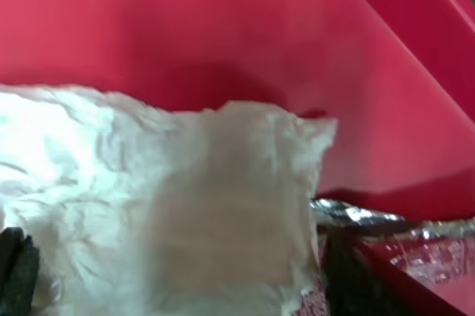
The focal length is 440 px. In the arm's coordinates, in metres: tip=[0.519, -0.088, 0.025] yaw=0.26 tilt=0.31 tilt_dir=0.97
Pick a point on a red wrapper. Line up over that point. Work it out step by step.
Red wrapper: at (436, 237)
Going straight down, the gripper lands at: (164, 220)
Gap right in the image ≈ 0.097 m
Gap up in the image ≈ -0.027 m
Image right, in the arm's axes = (cos(yaw), sin(yaw)) = (cos(0.26), sin(0.26)) = (0.966, 0.257)
Image up, in the arm's axes = (-sin(yaw), cos(yaw)) = (-0.257, 0.966)
Move = gap right × image right + gap up × image up = 0.097 × (0.966, 0.257) + (-0.027) × (-0.257, 0.966) = (0.101, -0.001) m
Goal = tip + move = (0.519, -0.088) + (0.101, -0.001) = (0.620, -0.089) m
Length of the move = √(0.101² + (-0.001)²) = 0.101 m
Already lined up (within 0.02 m)? 0.101 ≥ 0.02, so no
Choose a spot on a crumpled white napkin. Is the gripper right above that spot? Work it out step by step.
Crumpled white napkin: at (99, 191)
Going straight down, the gripper lands at: (164, 220)
Gap right in the image ≈ -0.015 m
Gap up in the image ≈ 0.007 m
Image right, in the arm's axes = (cos(yaw), sin(yaw)) = (cos(0.26), sin(0.26)) = (0.966, 0.257)
Image up, in the arm's axes = (-sin(yaw), cos(yaw)) = (-0.257, 0.966)
Move = gap right × image right + gap up × image up = -0.015 × (0.966, 0.257) + 0.007 × (-0.257, 0.966) = (-0.016, 0.003) m
Goal = tip + move = (0.519, -0.088) + (-0.016, 0.003) = (0.503, -0.085) m
Length of the move = √((-0.016)² + 0.003²) = 0.016 m
Lined up (within 0.02 m)? 0.016 < 0.02, so yes
